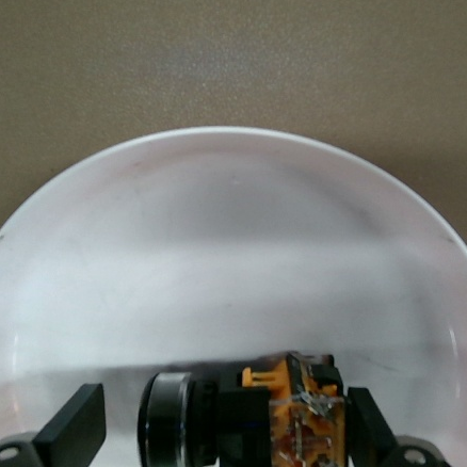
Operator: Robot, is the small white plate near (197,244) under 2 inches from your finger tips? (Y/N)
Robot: N.
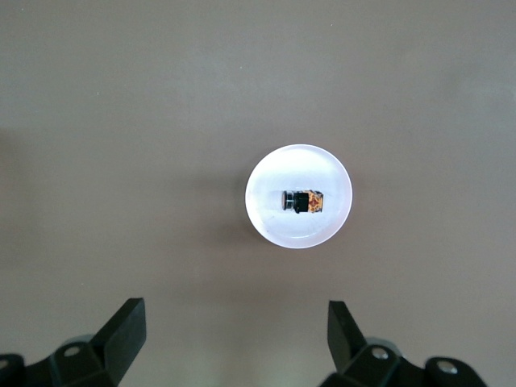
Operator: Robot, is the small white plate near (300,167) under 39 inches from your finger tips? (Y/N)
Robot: Y.
